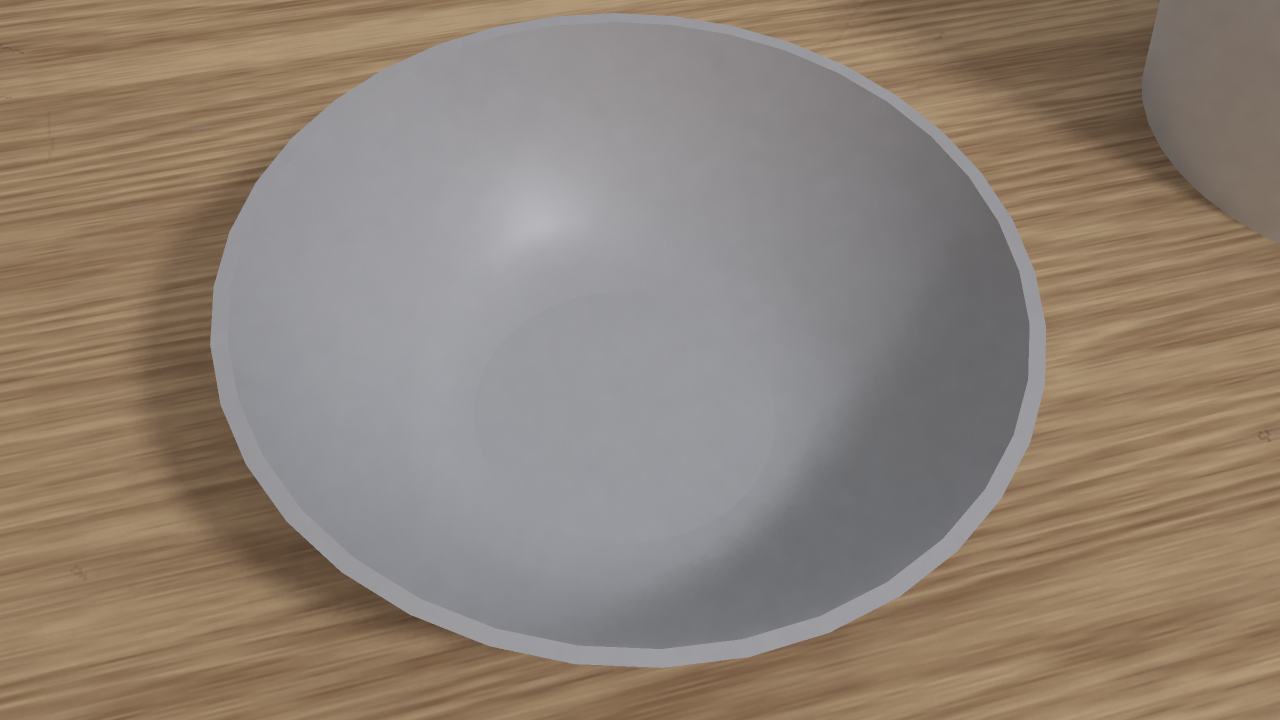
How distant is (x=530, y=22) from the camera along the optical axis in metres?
0.281

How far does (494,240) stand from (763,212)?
0.061 meters

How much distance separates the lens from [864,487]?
0.252 m

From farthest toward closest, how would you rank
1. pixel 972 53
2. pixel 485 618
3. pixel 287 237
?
pixel 972 53 → pixel 287 237 → pixel 485 618

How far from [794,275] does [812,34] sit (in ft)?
0.322

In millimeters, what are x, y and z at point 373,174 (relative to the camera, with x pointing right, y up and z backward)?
(-56, 39, -271)

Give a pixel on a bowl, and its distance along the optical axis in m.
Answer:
(628, 340), 0.284 m

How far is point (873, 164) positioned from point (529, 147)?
76mm

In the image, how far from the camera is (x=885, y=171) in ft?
0.901

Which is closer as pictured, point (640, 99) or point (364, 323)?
point (364, 323)

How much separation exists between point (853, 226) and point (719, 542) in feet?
0.251

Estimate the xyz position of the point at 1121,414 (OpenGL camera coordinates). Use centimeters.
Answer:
(10.6, -1.2, -28.3)

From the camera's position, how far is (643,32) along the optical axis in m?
0.283

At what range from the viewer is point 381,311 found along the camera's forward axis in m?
0.271

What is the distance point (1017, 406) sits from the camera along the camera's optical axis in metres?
0.227

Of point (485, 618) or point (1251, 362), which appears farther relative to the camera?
point (1251, 362)

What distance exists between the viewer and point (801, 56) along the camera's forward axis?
0.278m

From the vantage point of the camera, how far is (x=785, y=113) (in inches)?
11.20
